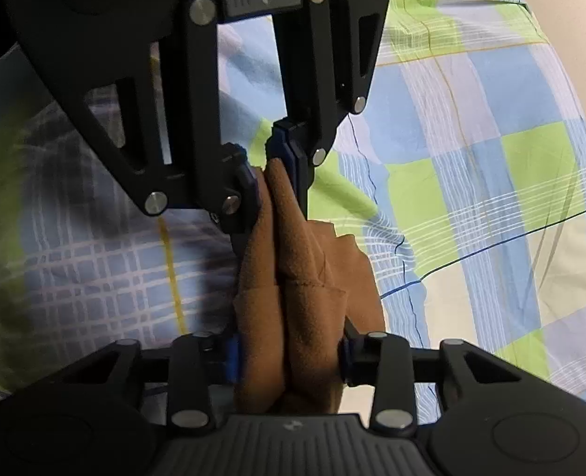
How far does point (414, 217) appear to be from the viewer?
1.575ft

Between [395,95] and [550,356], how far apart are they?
52.1 centimetres

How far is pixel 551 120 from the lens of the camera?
0.46 m

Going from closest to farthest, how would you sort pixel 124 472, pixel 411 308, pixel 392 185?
pixel 124 472 < pixel 411 308 < pixel 392 185

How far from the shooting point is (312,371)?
0.343ft

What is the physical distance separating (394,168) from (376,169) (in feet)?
0.27

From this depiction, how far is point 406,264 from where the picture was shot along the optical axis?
14.87 inches

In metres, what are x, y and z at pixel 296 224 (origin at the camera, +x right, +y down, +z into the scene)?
(0.001, -0.004, 0.116)

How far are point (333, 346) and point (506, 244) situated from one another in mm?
519

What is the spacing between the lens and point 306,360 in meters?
0.11

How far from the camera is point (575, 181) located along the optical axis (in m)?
0.46

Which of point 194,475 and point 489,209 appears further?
point 489,209

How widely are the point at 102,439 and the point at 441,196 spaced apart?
53.6cm

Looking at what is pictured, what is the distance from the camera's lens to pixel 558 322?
18.46 inches

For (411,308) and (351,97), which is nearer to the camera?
(351,97)

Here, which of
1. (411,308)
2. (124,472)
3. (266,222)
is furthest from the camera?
(411,308)

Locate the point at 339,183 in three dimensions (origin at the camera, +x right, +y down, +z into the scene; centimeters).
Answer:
(3.7, -4.3, 27.1)

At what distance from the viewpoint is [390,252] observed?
35.4cm

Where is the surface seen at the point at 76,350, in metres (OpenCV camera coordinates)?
(-0.089, 0.047, 0.119)

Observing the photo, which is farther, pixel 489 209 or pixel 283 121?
pixel 489 209

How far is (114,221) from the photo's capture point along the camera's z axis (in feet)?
0.45

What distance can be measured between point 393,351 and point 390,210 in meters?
0.36

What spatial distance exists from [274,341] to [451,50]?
0.59 m
